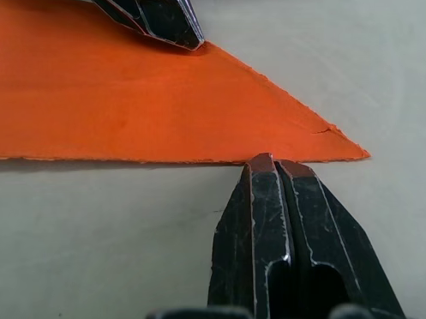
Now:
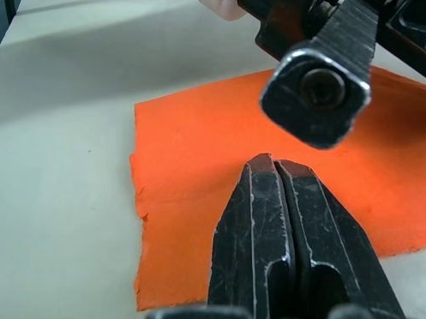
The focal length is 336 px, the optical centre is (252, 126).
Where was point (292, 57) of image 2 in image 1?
moved
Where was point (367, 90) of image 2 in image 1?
moved
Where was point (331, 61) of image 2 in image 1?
moved
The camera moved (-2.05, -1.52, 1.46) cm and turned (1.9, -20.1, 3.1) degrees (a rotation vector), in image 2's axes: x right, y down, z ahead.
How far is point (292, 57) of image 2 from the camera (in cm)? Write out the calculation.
Same point in image 1: it moved, so can't triangulate
Estimated depth: about 5.4 cm
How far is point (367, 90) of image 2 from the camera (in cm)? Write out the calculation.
Same point in image 1: it moved, so can't triangulate
Estimated depth: about 5.3 cm
